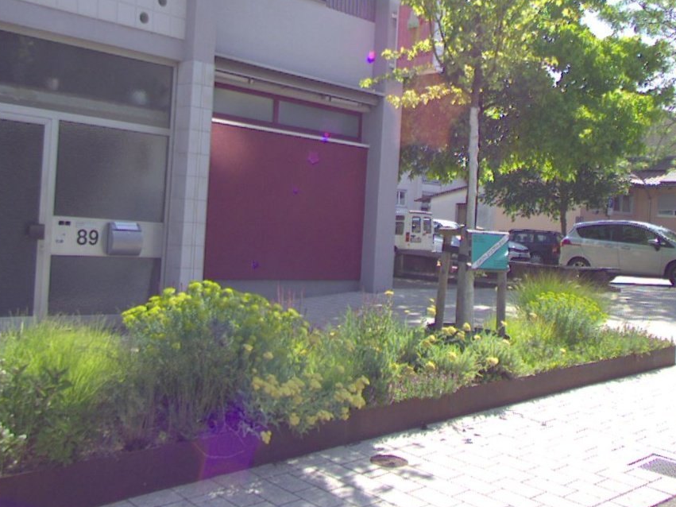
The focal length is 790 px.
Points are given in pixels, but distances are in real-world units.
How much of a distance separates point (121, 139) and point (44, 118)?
97 cm

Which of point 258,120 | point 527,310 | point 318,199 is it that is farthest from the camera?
point 318,199

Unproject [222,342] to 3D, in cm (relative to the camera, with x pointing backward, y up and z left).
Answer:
(-759, -83, 113)

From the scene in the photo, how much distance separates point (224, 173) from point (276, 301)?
5.64 ft

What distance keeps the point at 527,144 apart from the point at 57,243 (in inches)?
392

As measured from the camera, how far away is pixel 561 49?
1434 centimetres

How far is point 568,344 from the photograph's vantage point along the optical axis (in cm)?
673

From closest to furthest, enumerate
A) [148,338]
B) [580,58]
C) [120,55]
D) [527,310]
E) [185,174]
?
[527,310], [148,338], [120,55], [185,174], [580,58]

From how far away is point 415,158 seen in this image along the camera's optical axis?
16924 mm

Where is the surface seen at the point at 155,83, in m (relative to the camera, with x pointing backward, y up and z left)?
(-8.11, 1.72, 1.93)

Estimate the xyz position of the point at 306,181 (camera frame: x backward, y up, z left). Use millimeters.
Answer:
(-10787, 950, 453)

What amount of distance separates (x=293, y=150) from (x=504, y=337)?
4.92 m

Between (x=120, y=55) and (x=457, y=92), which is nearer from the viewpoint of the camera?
(x=120, y=55)

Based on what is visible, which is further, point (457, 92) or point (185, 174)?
point (457, 92)

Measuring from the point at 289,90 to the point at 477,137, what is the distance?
5.74 metres

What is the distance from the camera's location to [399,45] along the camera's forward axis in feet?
20.1

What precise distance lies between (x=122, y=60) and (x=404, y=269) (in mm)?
4034

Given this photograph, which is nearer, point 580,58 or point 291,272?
point 291,272

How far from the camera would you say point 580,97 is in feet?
49.3

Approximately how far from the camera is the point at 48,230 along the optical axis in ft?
25.1

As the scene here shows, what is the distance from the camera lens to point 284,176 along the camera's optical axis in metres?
10.5

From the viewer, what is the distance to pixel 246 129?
9.99 m

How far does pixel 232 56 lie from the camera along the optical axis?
9462 mm
